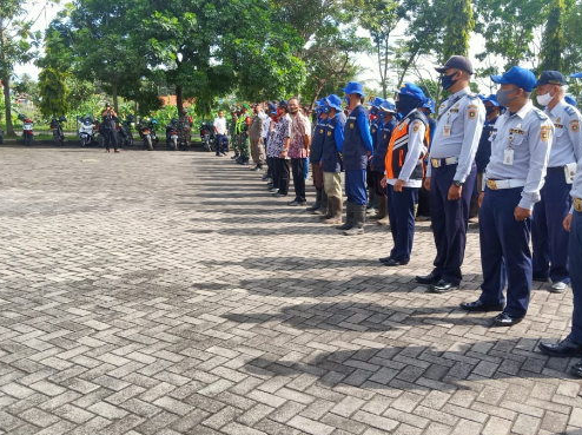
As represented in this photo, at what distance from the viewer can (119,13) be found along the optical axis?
28.7 metres

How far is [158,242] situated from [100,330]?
3.34 m

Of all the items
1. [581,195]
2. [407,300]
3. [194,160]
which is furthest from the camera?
[194,160]

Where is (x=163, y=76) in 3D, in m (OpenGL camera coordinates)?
(-5.67, 6.27, -26.52)

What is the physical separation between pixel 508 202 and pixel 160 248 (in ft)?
14.6

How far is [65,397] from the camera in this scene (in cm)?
354

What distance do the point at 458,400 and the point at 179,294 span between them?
116 inches

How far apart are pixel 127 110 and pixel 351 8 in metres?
14.9

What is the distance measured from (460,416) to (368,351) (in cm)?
100

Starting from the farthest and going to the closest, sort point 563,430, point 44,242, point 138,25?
point 138,25 > point 44,242 > point 563,430

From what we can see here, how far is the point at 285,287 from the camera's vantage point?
5.88 m

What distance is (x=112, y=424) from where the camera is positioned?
3.23m

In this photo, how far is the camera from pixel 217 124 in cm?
2298

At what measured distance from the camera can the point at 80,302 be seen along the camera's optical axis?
533cm

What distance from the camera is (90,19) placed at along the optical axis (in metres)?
30.1

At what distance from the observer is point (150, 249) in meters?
7.49

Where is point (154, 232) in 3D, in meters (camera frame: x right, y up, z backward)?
(-1.95, -0.22, -8.54)

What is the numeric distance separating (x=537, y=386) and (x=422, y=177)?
3.41 metres

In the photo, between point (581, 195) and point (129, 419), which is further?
point (581, 195)

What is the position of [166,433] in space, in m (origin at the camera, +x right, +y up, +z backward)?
(-0.66, -1.14, -3.14)

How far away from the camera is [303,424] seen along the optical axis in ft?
10.6

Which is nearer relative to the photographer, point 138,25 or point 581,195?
point 581,195

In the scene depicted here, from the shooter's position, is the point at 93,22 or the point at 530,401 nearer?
the point at 530,401
